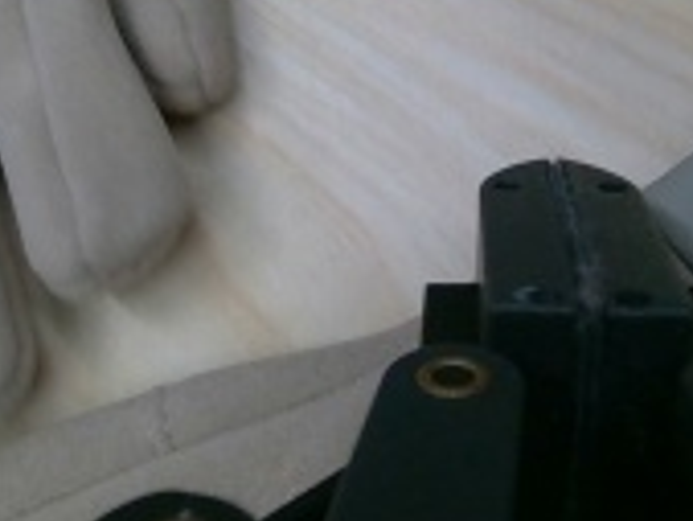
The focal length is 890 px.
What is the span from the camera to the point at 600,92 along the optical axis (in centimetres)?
12.6

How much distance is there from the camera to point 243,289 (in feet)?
0.407

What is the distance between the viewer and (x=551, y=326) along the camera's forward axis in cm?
7.3

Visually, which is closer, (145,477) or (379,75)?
(145,477)

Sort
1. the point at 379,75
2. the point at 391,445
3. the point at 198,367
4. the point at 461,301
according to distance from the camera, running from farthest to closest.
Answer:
the point at 379,75 → the point at 198,367 → the point at 461,301 → the point at 391,445

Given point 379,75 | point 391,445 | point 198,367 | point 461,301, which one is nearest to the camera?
point 391,445

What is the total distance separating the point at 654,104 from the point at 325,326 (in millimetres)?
57

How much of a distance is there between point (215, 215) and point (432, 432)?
71 mm

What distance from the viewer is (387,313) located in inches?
4.72

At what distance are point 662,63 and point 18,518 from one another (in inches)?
3.96

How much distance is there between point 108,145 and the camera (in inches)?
4.69

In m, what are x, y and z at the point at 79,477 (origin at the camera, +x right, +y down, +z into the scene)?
(-0.026, 0.021, 0.096)

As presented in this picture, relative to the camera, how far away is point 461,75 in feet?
0.428

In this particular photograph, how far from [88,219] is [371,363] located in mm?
44

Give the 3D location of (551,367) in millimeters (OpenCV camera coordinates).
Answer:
(17, 9, 75)

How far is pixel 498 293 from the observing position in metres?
0.076

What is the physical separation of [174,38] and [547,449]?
84mm

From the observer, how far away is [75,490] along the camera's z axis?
0.096 metres

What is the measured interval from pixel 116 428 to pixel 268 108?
0.054 m

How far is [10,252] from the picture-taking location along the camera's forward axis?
0.124 meters

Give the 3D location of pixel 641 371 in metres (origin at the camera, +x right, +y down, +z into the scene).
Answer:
(0.025, 0.009, 0.073)

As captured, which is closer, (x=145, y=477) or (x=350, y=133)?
(x=145, y=477)
